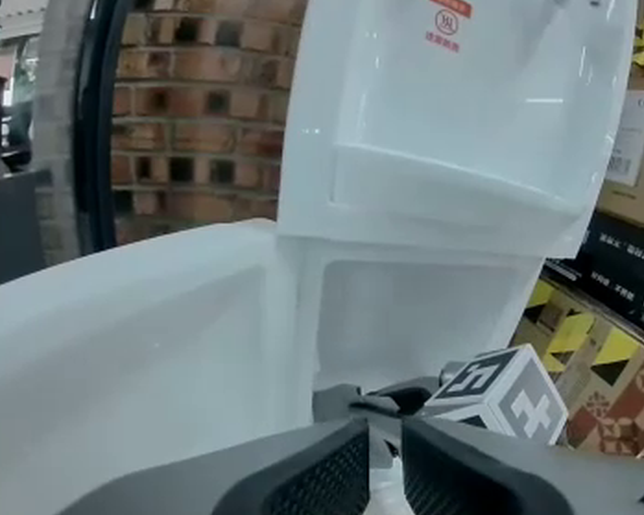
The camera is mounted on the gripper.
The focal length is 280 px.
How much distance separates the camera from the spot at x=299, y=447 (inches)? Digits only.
3

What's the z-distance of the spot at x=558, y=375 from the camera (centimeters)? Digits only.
33

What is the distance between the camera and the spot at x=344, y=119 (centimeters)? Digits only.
18

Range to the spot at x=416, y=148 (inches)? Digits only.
8

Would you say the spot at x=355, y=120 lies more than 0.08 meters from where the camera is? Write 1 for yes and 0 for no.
1

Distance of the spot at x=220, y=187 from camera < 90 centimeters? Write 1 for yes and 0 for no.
1

